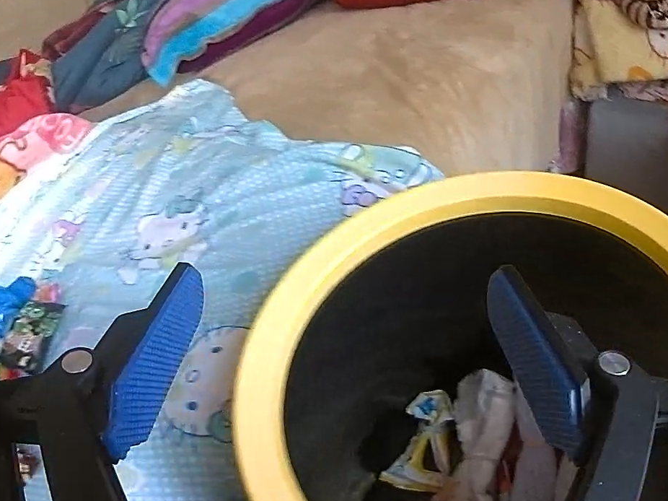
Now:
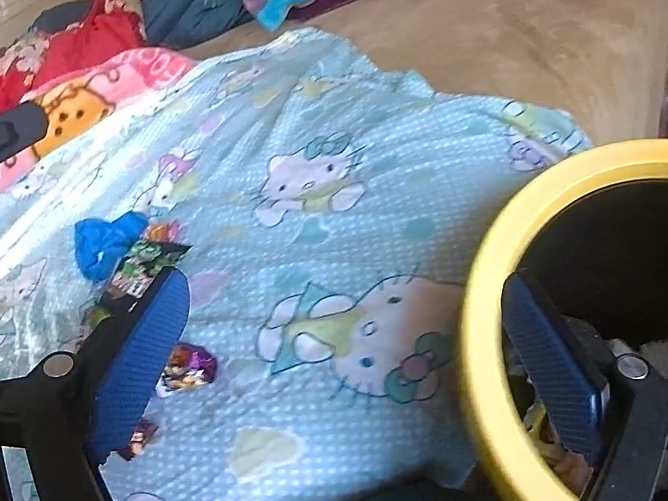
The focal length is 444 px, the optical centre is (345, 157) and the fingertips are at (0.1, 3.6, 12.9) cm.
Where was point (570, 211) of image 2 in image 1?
[384, 254]
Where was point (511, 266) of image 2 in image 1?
[305, 315]
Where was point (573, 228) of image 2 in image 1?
[395, 268]
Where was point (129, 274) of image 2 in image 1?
[19, 333]
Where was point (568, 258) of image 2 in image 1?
[405, 293]
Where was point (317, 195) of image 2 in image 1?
[170, 252]
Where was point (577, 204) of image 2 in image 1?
[393, 247]
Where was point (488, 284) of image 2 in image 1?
[270, 336]
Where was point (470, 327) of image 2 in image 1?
[243, 380]
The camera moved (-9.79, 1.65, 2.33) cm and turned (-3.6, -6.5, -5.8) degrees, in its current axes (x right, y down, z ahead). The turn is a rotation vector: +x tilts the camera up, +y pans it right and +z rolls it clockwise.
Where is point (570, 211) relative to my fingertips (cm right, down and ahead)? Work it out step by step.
In image 1: (384, 254)
Lens distortion: too large to triangulate
Estimated depth ≈ 25.7 cm
Right of the camera ≈ 14.4 cm
Down from the camera ≈ 3.4 cm
Offset = (right, down, depth) - fingertips = (14.4, 3.4, 25.7) - (0.1, 3.6, 12.9) = (14.3, -0.2, 12.8) cm
Between the fingers? no
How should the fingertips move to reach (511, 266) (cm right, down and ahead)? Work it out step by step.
In image 1: (305, 315)
Lens distortion: too large to triangulate
Estimated depth ≈ 22.4 cm
Right of the camera ≈ 9.0 cm
Down from the camera ≈ 5.9 cm
Offset = (right, down, depth) - fingertips = (9.0, 5.9, 22.4) - (0.1, 3.6, 12.9) = (8.9, 2.3, 9.5) cm
Between the fingers? no
